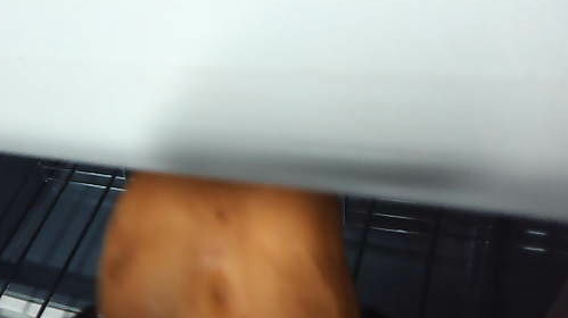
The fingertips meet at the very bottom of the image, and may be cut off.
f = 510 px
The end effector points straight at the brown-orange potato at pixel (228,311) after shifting 0.2 cm left and 2.1 cm up.
